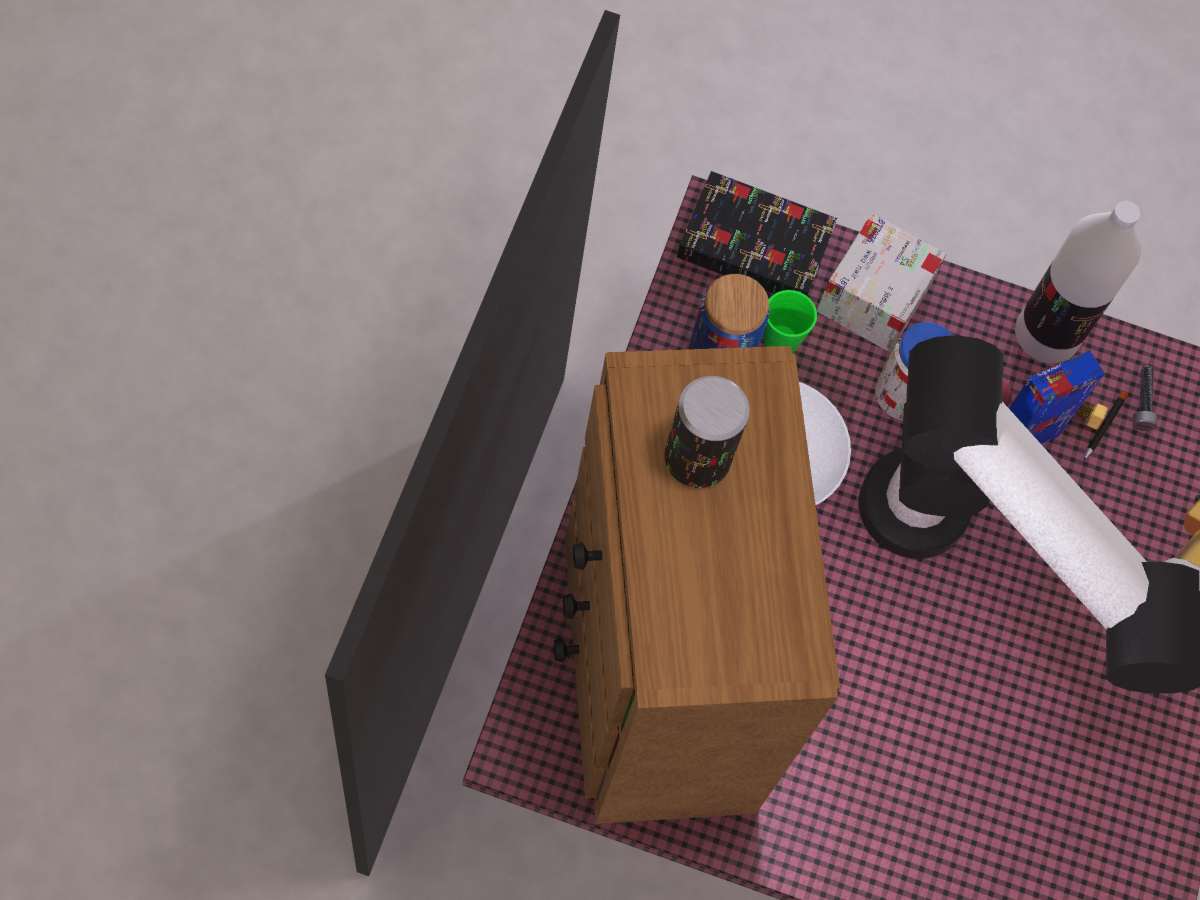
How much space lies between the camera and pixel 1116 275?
228.0cm

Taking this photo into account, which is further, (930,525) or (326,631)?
(326,631)

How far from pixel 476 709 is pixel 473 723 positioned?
0.023m

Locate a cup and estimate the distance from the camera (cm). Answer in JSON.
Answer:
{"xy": [789, 319], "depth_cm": 246.2}

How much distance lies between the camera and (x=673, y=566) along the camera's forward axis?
1820 mm

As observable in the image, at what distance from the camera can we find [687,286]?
8.178 feet

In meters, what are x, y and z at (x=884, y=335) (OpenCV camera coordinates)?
(0.366, -0.147, 2.452)

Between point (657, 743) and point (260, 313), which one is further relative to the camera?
point (260, 313)

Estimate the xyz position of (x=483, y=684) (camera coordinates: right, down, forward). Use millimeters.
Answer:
(-185, 373, 3033)

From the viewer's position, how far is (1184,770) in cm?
228.4

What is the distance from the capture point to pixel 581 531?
2.108m

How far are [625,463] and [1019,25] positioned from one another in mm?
2114

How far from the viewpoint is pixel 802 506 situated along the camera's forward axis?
1857mm

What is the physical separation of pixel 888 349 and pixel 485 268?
105.2 cm

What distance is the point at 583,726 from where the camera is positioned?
2176mm

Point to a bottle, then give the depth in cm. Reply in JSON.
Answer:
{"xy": [1080, 284], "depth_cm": 231.2}

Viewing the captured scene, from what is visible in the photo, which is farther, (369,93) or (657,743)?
(369,93)

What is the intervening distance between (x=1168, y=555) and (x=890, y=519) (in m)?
0.364

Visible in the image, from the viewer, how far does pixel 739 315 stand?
230.7cm
